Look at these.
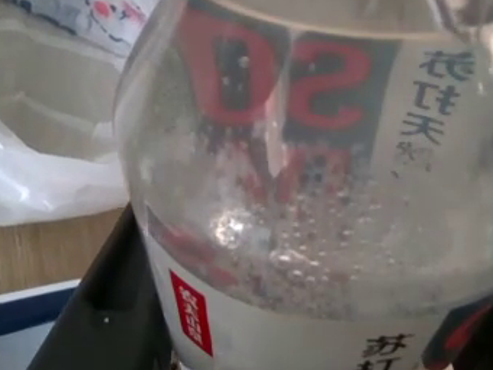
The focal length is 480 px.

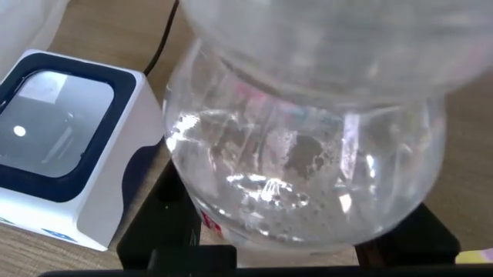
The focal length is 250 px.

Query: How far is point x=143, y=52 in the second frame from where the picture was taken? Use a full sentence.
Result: Point x=143, y=52 in the second frame sits 260 millimeters from the camera.
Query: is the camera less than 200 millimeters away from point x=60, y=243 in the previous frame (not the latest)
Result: No
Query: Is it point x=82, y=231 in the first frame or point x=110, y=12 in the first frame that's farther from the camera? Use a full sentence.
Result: Between point x=82, y=231 in the first frame and point x=110, y=12 in the first frame, the greater distance from the camera belongs to point x=110, y=12 in the first frame.
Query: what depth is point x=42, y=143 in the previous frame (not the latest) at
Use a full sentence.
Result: Relative to the camera, point x=42, y=143 in the previous frame (not the latest) sits at a depth of 267 millimeters.
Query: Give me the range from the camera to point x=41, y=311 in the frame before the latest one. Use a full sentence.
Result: Looking through the camera, point x=41, y=311 in the frame before the latest one is about 168 millimeters away.
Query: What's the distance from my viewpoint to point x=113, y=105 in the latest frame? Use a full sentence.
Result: Measured from the camera, point x=113, y=105 in the latest frame is 146 millimeters away.
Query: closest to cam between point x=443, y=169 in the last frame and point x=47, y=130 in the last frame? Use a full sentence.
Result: Comparing how far point x=443, y=169 in the last frame and point x=47, y=130 in the last frame are from the camera, the nearer is point x=47, y=130 in the last frame.
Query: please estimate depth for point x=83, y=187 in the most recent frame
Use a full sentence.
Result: Measured from the camera, point x=83, y=187 in the most recent frame is 125 millimeters away.
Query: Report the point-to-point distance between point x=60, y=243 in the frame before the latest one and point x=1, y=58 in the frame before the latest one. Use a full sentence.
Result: The segment joining point x=60, y=243 in the frame before the latest one and point x=1, y=58 in the frame before the latest one has a length of 111 millimeters.
